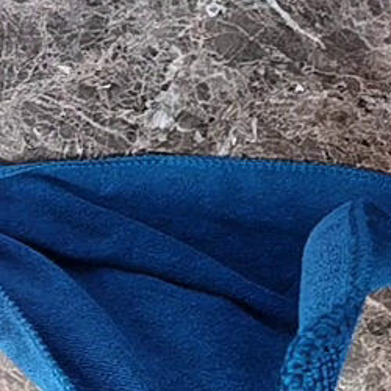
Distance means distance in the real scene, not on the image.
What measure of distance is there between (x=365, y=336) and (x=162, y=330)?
0.105 m

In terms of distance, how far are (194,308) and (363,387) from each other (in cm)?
10.0

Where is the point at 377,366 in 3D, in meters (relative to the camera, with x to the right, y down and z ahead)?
(0.094, 0.093, 0.265)

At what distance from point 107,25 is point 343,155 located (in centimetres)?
15.5

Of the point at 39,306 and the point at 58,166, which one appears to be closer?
the point at 39,306

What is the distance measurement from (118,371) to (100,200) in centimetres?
9.8

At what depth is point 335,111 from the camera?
272 millimetres

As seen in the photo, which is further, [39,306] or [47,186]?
[47,186]

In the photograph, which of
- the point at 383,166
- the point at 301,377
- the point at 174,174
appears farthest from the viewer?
the point at 174,174

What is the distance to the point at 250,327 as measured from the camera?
0.849 ft

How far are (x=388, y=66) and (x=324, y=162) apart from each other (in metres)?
0.062

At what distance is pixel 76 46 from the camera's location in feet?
1.008

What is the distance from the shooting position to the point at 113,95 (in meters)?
0.301

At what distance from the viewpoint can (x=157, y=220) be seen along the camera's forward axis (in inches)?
11.36

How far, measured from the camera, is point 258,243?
27.3 centimetres

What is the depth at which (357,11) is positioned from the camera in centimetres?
27.0

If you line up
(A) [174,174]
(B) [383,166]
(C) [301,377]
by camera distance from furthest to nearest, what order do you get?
1. (A) [174,174]
2. (B) [383,166]
3. (C) [301,377]

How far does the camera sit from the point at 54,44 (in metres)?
0.311

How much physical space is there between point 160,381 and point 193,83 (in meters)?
0.156

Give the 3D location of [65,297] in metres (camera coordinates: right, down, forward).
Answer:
(-0.069, 0.054, 0.274)

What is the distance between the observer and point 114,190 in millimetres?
295

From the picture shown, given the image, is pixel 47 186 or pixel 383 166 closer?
pixel 383 166

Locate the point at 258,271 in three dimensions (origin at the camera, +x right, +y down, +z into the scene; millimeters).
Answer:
(32, 39, 271)
